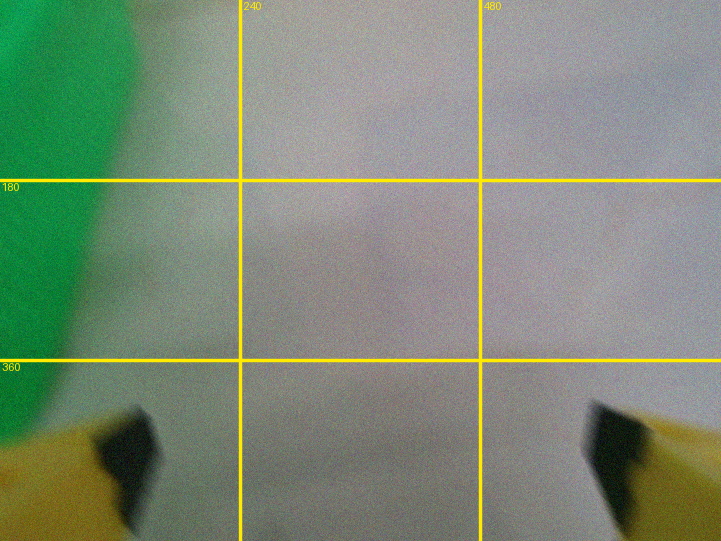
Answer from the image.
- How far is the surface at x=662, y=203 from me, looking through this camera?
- 8.2in.
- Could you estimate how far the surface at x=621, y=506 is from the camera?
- 3.3in.
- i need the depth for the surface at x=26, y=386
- 5.9in.
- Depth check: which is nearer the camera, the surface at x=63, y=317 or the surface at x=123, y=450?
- The surface at x=123, y=450.
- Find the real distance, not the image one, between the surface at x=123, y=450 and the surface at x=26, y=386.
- 3.8in.
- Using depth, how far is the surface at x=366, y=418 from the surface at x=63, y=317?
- 5.2in.
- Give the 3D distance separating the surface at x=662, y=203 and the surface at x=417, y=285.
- 5.0in.
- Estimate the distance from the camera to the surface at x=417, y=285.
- 7.4in.
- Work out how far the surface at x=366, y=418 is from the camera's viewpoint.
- 6.1in.
